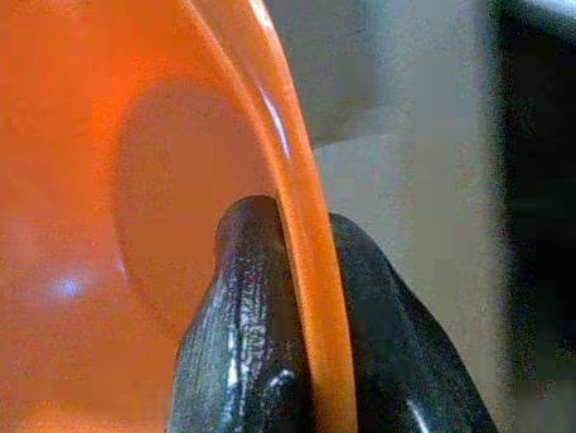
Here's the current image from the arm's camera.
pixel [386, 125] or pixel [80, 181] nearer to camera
pixel [80, 181]

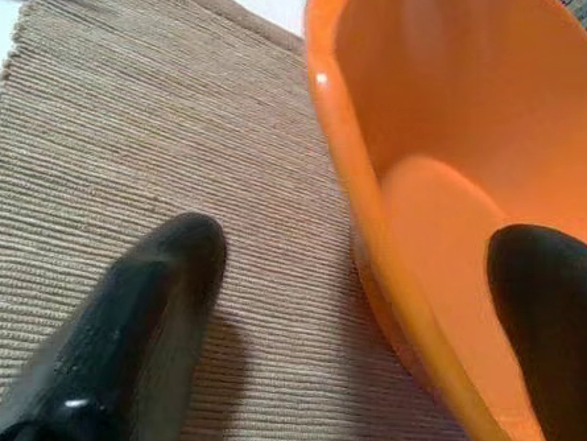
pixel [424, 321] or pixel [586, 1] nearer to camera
pixel [424, 321]

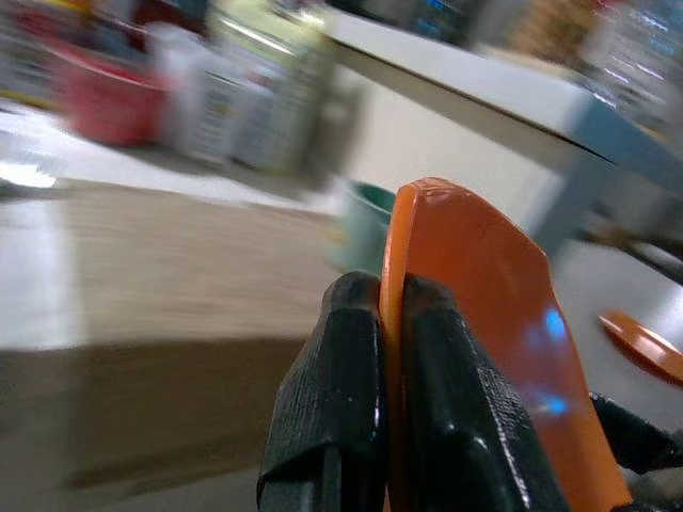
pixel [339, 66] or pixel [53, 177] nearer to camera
pixel [53, 177]

